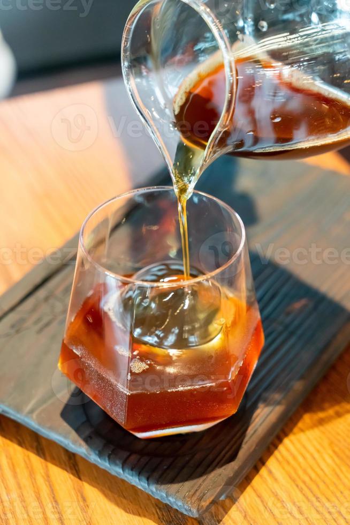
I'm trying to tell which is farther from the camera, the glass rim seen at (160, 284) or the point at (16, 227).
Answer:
The point at (16, 227).
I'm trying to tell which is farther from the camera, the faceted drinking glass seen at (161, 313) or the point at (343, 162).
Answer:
The point at (343, 162).
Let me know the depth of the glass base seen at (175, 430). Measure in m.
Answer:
0.448 m from the camera.
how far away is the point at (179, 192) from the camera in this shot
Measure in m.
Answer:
About 0.464 m.
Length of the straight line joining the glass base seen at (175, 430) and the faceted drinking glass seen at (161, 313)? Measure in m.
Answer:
It's about 0.058 m.
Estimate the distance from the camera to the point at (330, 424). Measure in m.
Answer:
0.471 m.
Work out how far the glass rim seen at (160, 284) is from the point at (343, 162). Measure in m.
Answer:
About 0.281 m apart.
